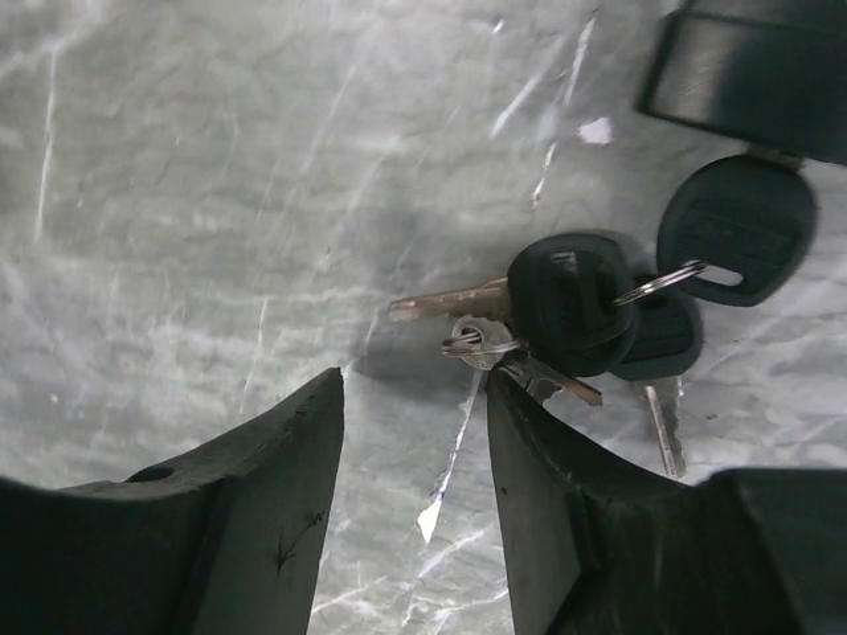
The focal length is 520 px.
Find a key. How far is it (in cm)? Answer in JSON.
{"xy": [743, 217], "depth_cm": 9.9}
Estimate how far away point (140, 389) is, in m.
0.183
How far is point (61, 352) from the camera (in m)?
0.182
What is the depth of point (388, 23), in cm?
11.2
